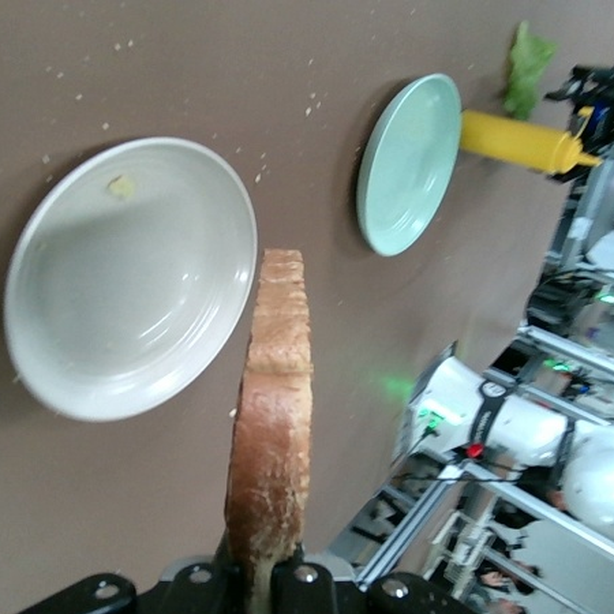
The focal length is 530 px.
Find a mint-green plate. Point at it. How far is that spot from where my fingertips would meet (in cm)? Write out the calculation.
Where the fingertips would meet: pixel (264, 533), depth ≈ 16.4 cm
Mint-green plate: pixel (410, 156), depth ≈ 60.2 cm
Forward = object depth − fingertip depth = 60.2 − 16.4 = 43.8 cm
Right of the fingertips ≈ 13.8 cm
Down from the fingertips ≈ -26.5 cm
Total distance = √(forward² + right² + down²) = √(43.8² + 13.8² + (-26.5)²) = 53.0 cm
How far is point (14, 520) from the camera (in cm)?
37.6
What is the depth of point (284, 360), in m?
0.127
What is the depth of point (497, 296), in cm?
123.2
